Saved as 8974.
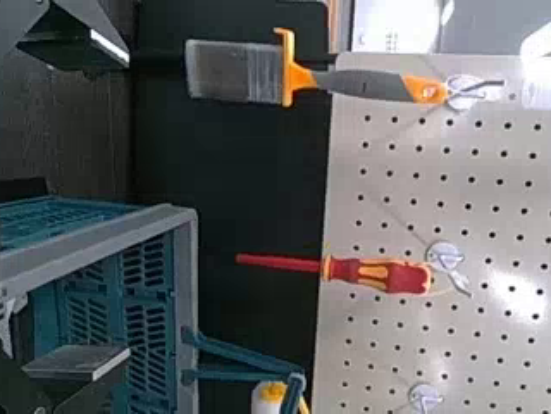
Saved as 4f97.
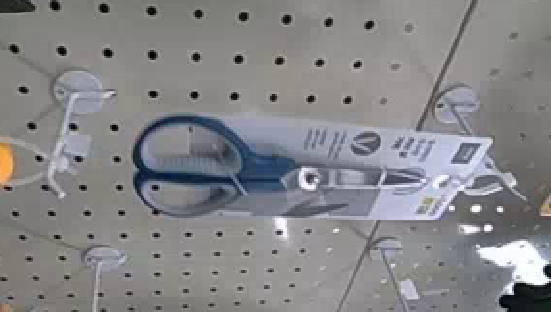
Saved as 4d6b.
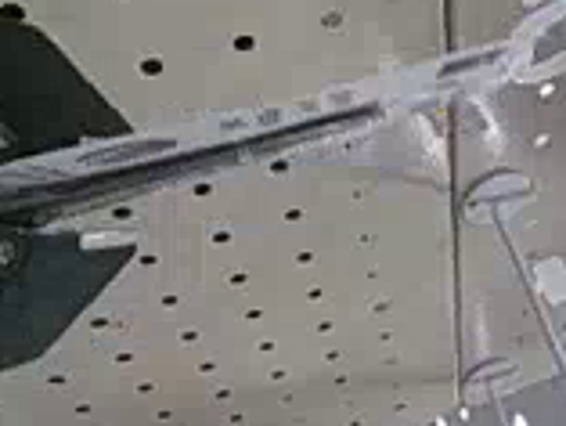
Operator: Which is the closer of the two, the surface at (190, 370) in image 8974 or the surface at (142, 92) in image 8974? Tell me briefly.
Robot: The surface at (190, 370) in image 8974 is the nearer one.
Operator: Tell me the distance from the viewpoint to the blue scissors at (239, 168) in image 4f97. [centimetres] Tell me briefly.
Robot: 22.1 centimeters.
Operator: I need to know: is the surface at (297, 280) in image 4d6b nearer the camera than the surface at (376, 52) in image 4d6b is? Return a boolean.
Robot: false
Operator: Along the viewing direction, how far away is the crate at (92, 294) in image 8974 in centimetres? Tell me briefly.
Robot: It's roughly 39.1 centimeters from the lens.
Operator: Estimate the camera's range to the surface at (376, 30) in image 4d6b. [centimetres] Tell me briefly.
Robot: I'd estimate 26.2 centimeters.
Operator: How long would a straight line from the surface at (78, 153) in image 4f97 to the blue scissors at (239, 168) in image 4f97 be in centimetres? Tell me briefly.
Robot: It's about 14.5 centimeters.
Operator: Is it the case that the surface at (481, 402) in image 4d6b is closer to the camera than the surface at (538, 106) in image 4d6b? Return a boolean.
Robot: false
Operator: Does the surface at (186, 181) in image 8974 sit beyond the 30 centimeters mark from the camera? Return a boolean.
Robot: true
